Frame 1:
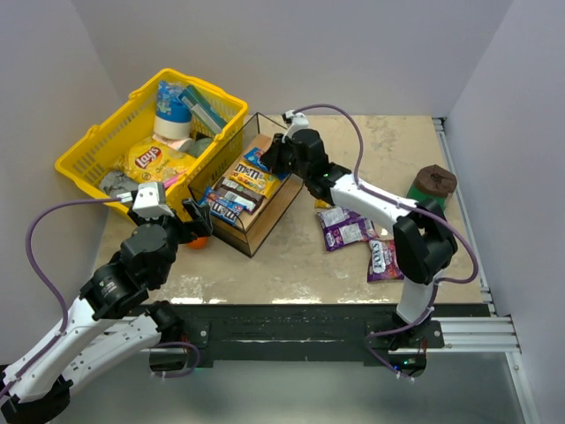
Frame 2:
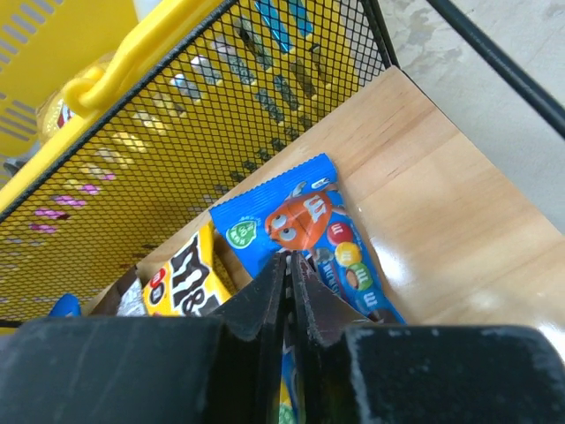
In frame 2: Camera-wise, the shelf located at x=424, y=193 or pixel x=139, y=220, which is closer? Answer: the shelf located at x=424, y=193
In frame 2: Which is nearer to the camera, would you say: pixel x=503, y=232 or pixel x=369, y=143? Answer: pixel x=503, y=232
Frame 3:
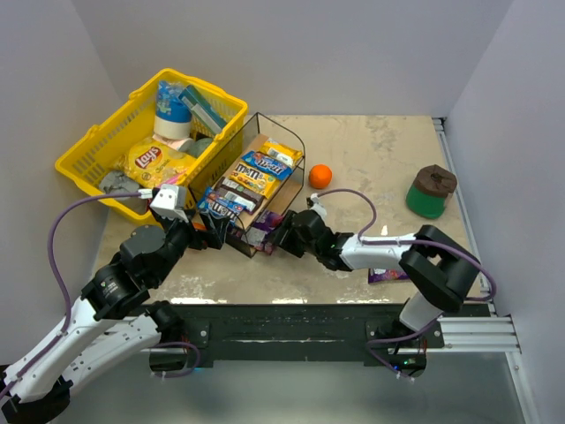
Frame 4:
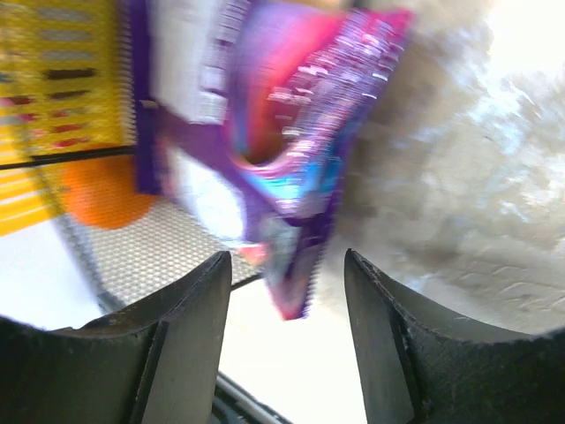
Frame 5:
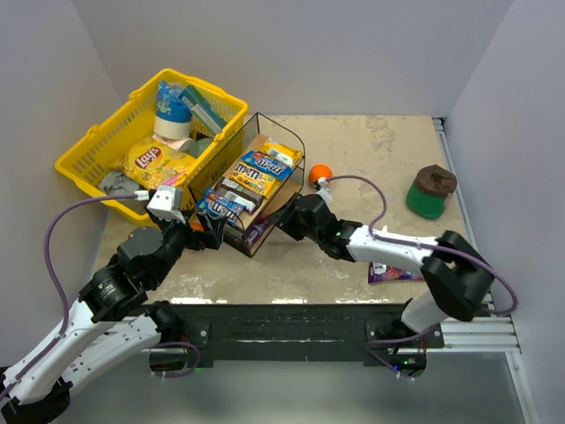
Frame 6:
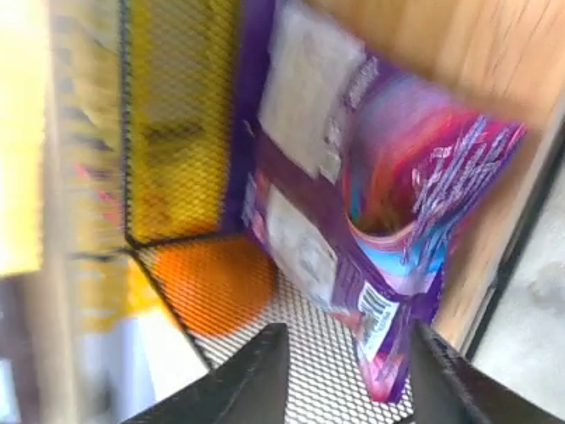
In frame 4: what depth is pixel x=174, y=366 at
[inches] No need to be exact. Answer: roughly 3 in
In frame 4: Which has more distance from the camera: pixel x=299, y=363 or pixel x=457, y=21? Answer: pixel x=299, y=363
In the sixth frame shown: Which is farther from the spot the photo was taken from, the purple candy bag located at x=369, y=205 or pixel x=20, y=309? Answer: the purple candy bag located at x=369, y=205
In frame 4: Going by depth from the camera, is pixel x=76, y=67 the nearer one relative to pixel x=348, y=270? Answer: no
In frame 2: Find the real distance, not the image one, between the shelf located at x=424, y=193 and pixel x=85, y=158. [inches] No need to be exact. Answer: roughly 7 in
